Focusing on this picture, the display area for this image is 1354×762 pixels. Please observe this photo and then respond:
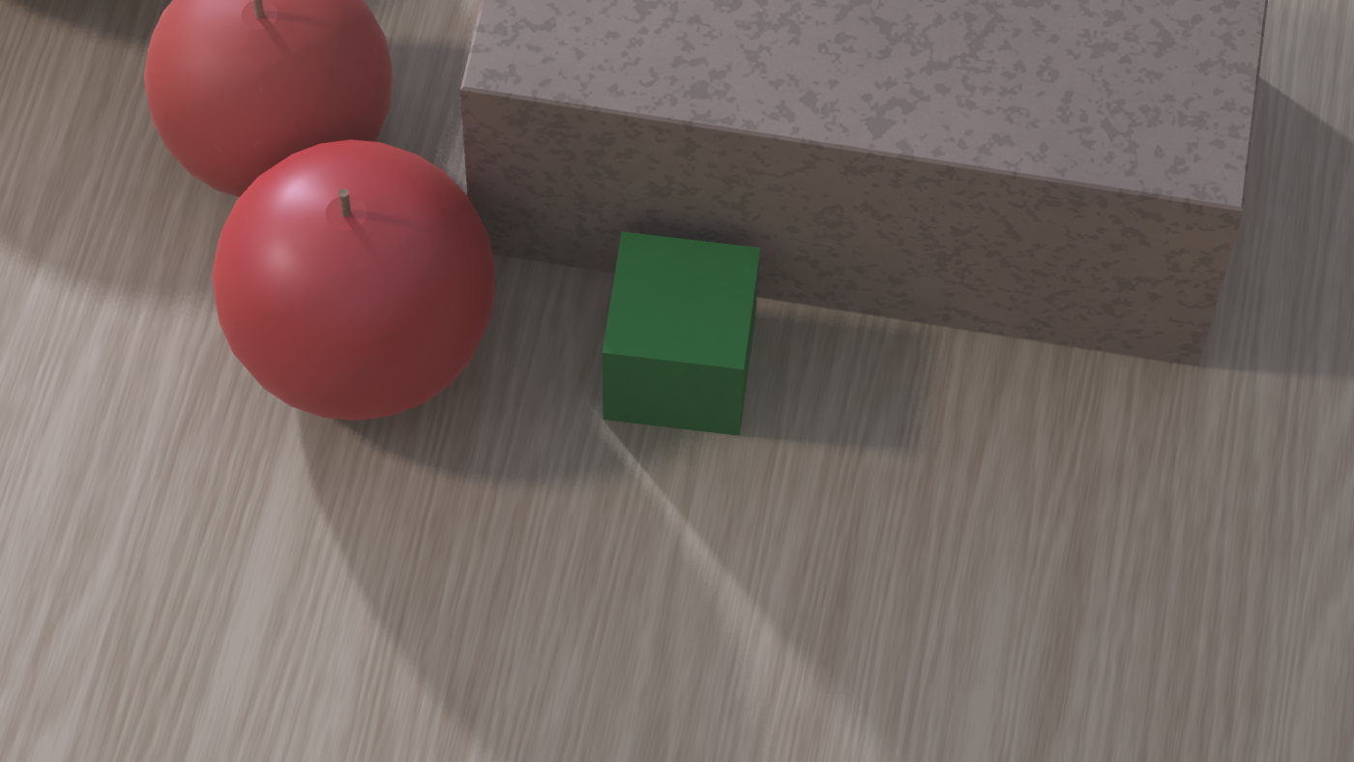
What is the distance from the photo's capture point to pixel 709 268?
0.982 m

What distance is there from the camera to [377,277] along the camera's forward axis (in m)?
0.947

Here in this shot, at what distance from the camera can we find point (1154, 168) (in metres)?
0.944

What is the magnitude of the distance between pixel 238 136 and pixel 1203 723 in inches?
11.89

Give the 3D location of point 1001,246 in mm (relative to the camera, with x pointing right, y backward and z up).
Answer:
(87, -975, 36)

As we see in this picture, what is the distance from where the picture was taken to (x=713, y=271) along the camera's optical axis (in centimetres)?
98.1

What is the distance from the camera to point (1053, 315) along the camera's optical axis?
1.002 m

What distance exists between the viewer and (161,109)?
0.999 meters

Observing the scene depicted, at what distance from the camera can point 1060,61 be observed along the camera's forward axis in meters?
0.960

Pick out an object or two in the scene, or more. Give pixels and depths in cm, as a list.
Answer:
- cube (680,333): 97.2 cm

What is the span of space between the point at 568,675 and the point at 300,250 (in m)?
0.132

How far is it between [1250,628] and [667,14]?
225mm

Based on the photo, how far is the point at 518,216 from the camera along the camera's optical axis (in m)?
1.005

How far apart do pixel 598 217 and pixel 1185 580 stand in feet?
0.613

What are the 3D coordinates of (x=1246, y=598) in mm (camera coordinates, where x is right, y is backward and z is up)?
(152, -979, -58)
